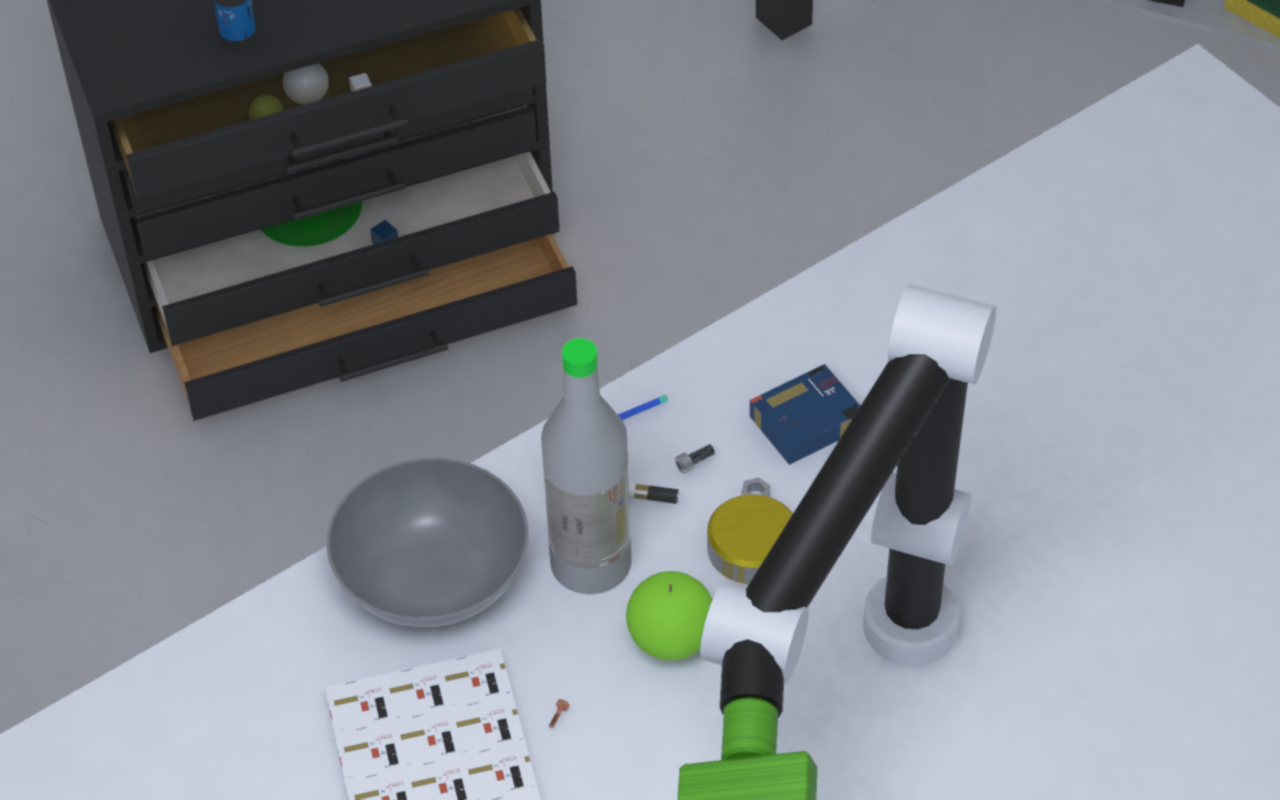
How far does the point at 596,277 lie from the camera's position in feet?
12.20

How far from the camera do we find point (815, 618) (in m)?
2.51

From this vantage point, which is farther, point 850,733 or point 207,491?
point 207,491

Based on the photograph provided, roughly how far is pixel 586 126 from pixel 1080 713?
5.486 feet

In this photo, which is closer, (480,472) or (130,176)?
(480,472)

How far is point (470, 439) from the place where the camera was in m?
3.54

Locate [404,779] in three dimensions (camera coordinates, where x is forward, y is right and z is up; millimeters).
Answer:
(2391, -205, -331)

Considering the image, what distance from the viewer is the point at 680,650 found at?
244.6 cm

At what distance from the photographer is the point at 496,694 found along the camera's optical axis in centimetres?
244.6

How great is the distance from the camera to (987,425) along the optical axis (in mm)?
2655

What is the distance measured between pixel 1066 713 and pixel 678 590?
0.36 meters

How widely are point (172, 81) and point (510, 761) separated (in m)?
1.26

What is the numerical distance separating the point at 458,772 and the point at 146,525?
1.18 metres

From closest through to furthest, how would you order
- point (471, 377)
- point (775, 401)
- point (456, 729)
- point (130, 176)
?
point (456, 729), point (775, 401), point (130, 176), point (471, 377)

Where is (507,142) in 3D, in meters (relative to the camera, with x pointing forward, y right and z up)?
(3.587, -0.173, 0.337)

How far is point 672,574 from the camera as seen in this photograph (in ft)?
8.08

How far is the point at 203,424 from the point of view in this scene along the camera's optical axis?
3565mm
